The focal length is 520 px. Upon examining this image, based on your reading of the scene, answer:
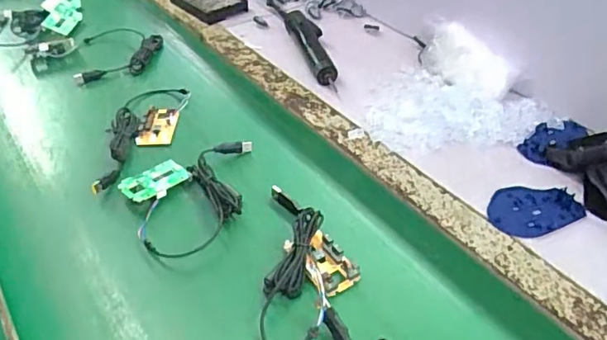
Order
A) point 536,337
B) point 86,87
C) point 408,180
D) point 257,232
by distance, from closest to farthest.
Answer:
point 536,337 < point 257,232 < point 408,180 < point 86,87

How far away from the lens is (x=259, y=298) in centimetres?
50.7

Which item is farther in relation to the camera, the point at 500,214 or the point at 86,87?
the point at 86,87

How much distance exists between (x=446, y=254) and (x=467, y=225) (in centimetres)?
5.2

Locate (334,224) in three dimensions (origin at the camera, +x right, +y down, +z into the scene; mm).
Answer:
(34, 61, 577)

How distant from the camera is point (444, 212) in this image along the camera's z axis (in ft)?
1.949

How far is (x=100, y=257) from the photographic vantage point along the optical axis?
0.556m

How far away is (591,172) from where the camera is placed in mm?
620

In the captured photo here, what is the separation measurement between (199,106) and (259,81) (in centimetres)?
11.0

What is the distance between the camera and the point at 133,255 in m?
0.558

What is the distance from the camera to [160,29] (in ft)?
3.161

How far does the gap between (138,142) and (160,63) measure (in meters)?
0.236

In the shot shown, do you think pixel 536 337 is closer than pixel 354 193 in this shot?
Yes

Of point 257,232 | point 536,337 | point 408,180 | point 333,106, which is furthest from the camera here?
point 333,106

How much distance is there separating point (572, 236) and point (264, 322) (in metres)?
0.347

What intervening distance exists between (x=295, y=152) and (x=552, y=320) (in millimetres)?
356

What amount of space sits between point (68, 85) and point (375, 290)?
61.3cm

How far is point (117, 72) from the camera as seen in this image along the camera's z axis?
85.3 cm

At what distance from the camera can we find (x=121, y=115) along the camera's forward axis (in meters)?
0.740

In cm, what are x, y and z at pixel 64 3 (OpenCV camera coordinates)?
(-47.6, -33.1, 103.9)

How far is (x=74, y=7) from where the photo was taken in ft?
3.380

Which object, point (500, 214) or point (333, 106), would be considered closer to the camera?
point (500, 214)

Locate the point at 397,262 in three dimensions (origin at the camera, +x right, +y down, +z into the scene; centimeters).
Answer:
(9.6, 9.6, 53.6)
